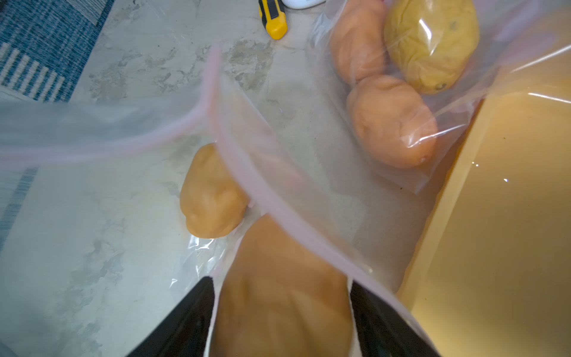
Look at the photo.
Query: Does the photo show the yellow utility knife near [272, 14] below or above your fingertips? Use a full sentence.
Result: The yellow utility knife near [272, 14] appears above the fingertips in the photo.
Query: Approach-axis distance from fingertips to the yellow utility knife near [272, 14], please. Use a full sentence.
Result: The remaining forward travel before the fingers are even with the yellow utility knife near [272, 14] is 29.6 centimetres.
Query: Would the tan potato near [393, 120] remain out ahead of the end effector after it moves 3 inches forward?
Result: Yes
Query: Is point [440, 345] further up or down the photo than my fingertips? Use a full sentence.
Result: Point [440, 345] is further down in the photo.
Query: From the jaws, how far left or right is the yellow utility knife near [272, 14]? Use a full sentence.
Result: To line the gripper up with the yellow utility knife near [272, 14], it needs to move 1.7 centimetres left.
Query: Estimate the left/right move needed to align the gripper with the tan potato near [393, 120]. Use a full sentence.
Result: The lateral move that lines the hand up with the tan potato near [393, 120] is 9.0 centimetres right.
